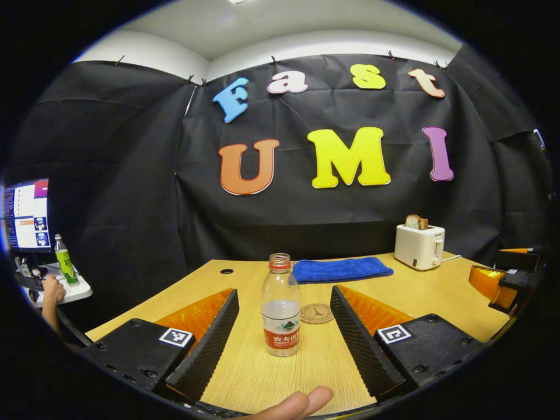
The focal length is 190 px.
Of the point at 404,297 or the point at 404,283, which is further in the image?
the point at 404,283

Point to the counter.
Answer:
[276,374]

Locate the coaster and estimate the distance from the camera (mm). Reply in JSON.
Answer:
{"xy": [317, 313], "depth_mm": 347}

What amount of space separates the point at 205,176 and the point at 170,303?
637 mm

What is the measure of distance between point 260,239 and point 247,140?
517 millimetres

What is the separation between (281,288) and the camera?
211mm

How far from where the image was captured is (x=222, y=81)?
0.85 m

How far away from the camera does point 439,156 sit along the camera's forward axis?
55.7 centimetres

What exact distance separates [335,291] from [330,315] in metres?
0.28

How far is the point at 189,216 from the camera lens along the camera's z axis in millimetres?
829

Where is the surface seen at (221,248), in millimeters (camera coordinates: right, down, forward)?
(-275, 202, 817)

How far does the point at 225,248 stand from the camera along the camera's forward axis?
812 mm

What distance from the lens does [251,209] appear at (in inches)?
30.30

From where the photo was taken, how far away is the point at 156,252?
0.68m

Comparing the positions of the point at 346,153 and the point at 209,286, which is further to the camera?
the point at 346,153

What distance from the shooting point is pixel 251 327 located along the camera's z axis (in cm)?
30.9

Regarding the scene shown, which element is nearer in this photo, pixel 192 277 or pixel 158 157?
pixel 192 277

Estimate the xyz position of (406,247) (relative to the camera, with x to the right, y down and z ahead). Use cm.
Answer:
(46.9, 15.8, 55.6)

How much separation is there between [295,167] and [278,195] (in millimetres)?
153
